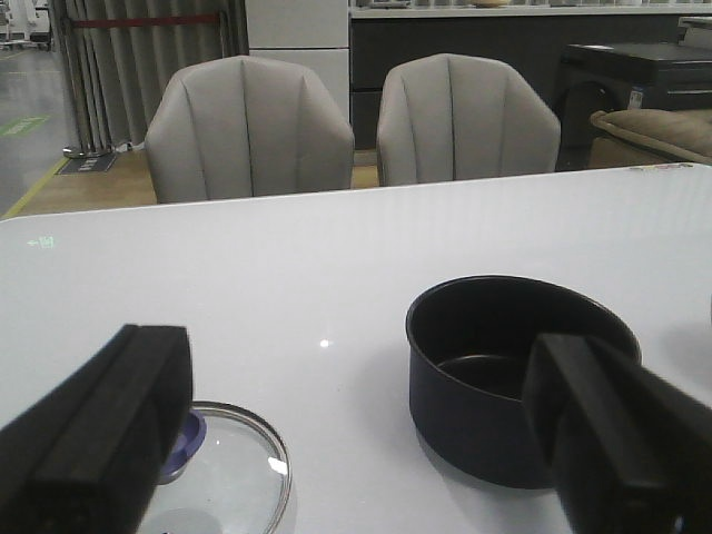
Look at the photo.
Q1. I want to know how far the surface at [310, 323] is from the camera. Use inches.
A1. 23.0in.

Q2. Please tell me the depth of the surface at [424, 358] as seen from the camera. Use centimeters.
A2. 38.8cm.

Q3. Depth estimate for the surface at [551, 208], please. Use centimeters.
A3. 88.5cm.

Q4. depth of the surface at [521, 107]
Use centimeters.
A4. 139.8cm.

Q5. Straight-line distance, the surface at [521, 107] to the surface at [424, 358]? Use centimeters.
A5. 115.8cm.

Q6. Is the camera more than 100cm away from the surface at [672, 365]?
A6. No.

